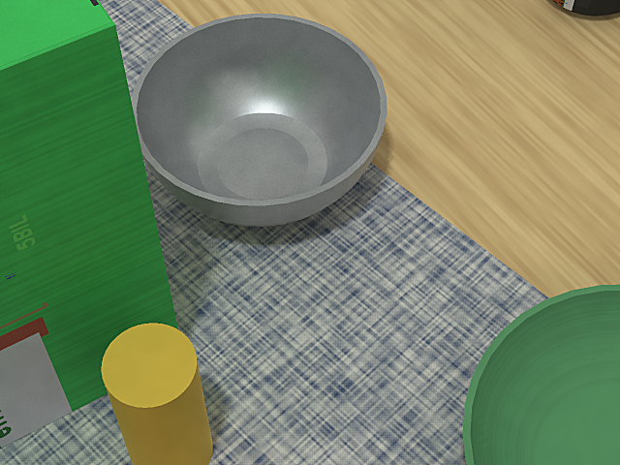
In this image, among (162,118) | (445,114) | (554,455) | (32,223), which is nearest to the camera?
(32,223)

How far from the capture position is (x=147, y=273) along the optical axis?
410 millimetres

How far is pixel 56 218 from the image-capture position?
357 mm

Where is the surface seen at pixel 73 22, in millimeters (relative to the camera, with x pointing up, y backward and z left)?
(61, -307, 69)

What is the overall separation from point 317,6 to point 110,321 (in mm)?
260

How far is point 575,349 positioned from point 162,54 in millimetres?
237

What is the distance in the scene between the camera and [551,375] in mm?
456

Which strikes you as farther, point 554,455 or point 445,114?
point 445,114

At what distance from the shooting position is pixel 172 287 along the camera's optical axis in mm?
493

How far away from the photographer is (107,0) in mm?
604

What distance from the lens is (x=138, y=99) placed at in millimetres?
496

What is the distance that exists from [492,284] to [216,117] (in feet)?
0.539

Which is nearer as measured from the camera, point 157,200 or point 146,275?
point 146,275

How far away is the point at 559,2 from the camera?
59.5 cm

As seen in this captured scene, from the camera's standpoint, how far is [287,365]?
0.470m

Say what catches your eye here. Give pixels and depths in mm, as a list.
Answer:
- cylinder [158, 396]: 377 mm

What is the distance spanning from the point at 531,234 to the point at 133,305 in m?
0.202

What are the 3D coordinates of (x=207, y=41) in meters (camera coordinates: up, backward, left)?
(0.096, -0.529, 0.051)
